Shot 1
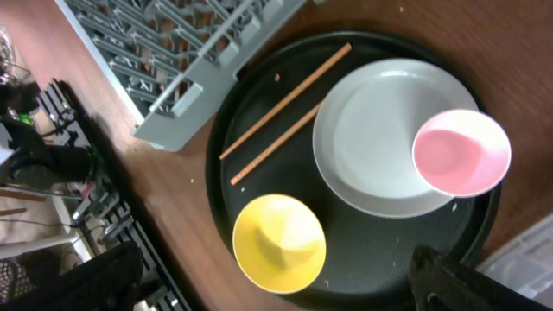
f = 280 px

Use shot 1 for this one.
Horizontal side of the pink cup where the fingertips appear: left
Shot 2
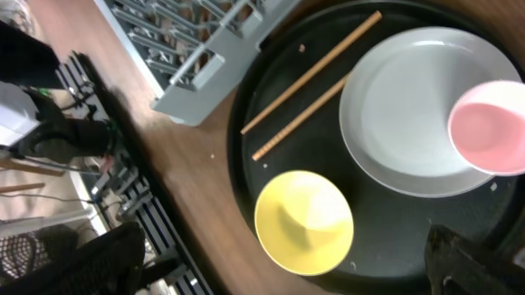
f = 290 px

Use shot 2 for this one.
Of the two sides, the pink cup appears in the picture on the right.
